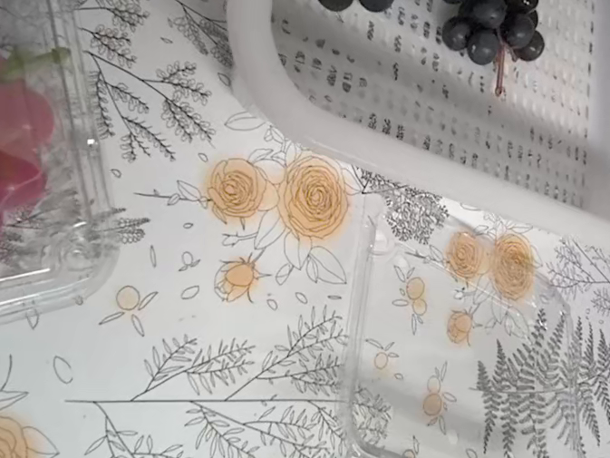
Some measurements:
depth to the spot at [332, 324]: 312 mm
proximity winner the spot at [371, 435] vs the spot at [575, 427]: the spot at [371, 435]
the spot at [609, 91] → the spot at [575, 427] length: 223 mm
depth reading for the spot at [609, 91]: 417 mm
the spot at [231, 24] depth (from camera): 184 mm
